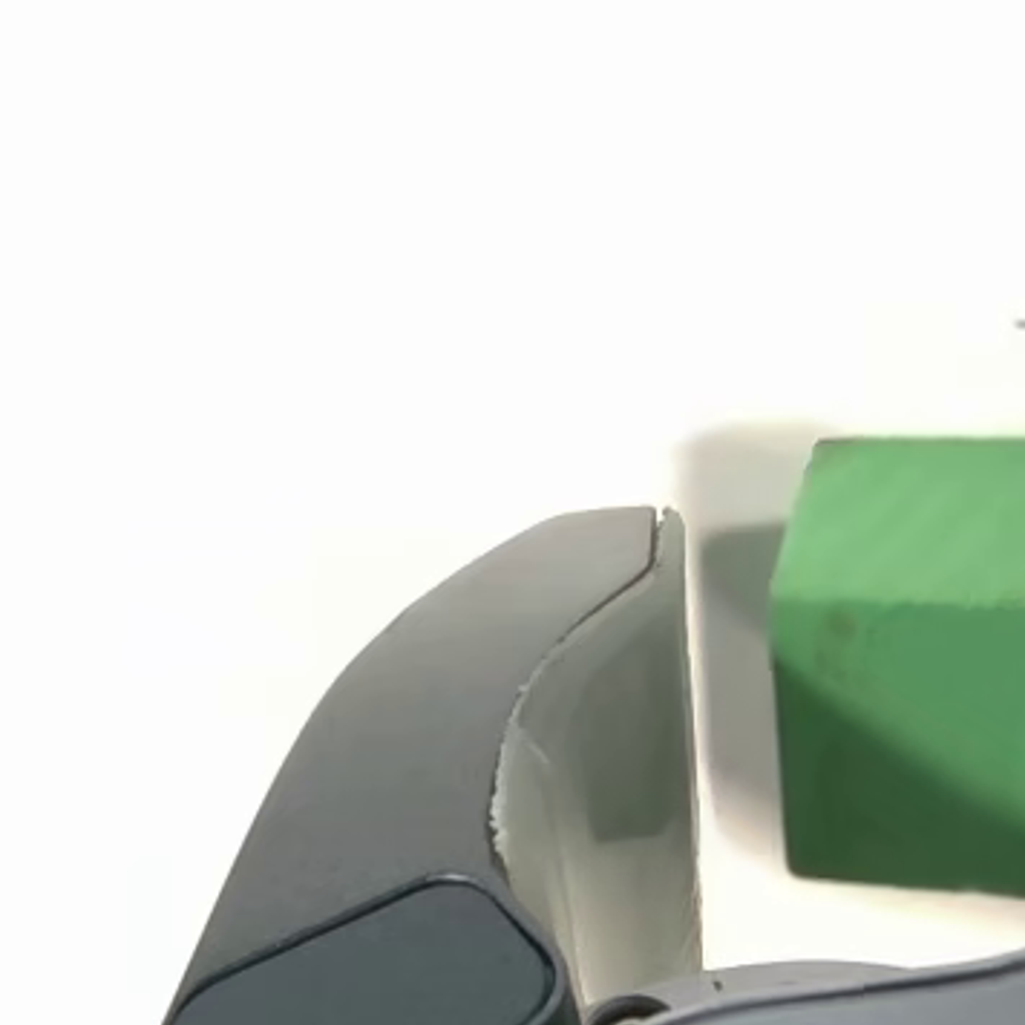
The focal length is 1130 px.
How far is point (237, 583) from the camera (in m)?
0.186
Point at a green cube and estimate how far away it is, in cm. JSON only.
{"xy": [977, 655], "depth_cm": 11.3}
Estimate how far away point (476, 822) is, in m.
0.079
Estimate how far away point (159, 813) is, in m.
0.226
